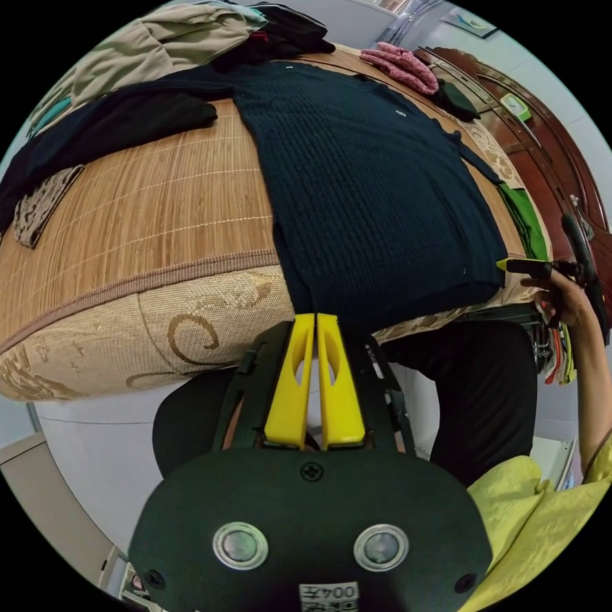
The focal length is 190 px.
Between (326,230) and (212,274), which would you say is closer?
(212,274)

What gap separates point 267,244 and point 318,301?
8.2cm

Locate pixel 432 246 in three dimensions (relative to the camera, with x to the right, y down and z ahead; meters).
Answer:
(0.194, -0.095, 0.255)

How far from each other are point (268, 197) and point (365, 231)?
0.124m

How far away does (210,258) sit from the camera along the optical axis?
0.594ft

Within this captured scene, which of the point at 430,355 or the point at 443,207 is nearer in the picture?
the point at 443,207

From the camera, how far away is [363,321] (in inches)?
9.35

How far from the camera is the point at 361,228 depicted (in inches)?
8.87

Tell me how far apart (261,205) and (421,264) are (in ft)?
0.738

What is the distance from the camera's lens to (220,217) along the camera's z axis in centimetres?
19.3

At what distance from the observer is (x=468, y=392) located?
14.75 inches

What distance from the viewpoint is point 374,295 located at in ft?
0.740

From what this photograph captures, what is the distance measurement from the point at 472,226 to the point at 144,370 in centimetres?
64.6

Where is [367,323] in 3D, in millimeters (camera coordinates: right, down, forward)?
(80, 23, 245)

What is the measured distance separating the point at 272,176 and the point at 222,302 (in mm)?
162

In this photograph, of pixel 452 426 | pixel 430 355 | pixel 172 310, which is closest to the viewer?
pixel 172 310

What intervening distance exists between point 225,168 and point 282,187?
89mm

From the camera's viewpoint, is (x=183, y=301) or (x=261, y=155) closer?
(x=183, y=301)

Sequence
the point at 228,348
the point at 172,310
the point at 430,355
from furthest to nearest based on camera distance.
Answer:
the point at 430,355, the point at 228,348, the point at 172,310

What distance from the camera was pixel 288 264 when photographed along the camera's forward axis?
0.200 metres

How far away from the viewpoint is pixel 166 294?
0.168 meters

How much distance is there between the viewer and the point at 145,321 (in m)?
0.161

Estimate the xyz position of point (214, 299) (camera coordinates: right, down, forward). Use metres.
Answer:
(-0.091, -0.007, 0.182)
